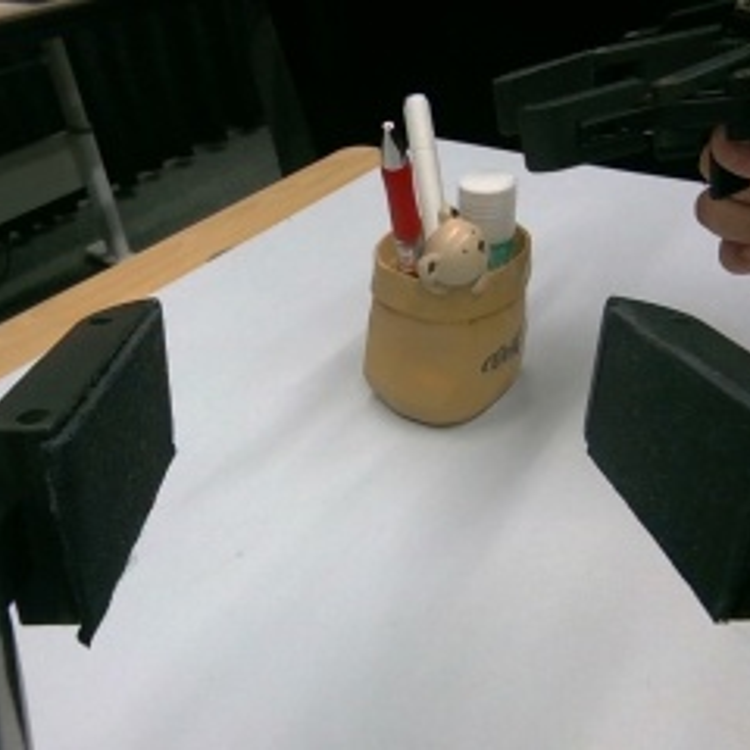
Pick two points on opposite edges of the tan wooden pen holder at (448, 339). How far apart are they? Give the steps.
Physical size ~ 7.2 cm
Opposite edges: (370, 318), (522, 330)
Apparent size = sqrt((522 - 370)**2 + (330 - 318)**2) = 152 px
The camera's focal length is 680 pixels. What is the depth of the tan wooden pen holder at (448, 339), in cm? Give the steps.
Depth = focal length * physical size / apparent size = 680 * 7.2 / 152 = 32.2 cm
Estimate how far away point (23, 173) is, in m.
1.730
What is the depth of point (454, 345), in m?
0.303
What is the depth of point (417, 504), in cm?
29.5
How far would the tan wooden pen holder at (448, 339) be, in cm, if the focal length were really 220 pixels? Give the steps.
Depth = focal length * physical size / apparent size = 220 * 7.2 / 152 = 10.4 cm
